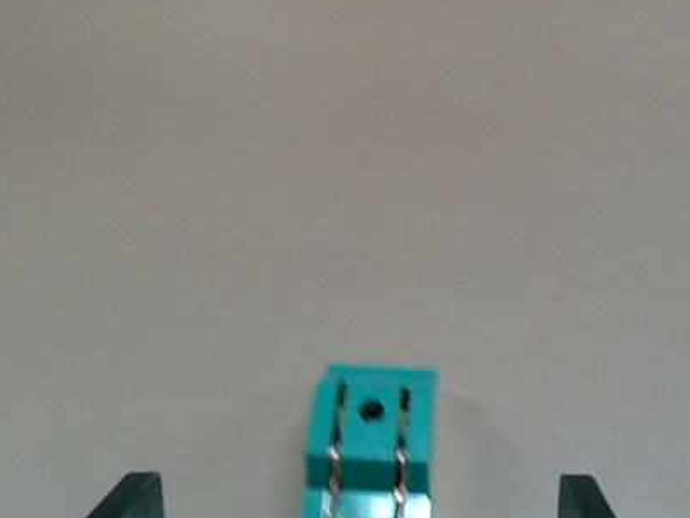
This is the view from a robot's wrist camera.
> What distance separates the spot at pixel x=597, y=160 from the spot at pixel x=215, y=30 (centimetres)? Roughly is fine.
25
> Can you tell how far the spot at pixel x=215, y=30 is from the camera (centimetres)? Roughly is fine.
43
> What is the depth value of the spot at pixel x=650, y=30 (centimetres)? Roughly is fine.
40
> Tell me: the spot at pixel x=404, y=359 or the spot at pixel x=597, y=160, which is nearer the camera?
spot at pixel x=404, y=359
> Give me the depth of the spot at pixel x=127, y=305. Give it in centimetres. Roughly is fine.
32
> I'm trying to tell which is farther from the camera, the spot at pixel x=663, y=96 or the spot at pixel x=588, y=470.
spot at pixel x=663, y=96
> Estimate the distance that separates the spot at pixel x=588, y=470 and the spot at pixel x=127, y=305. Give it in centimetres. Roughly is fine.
21
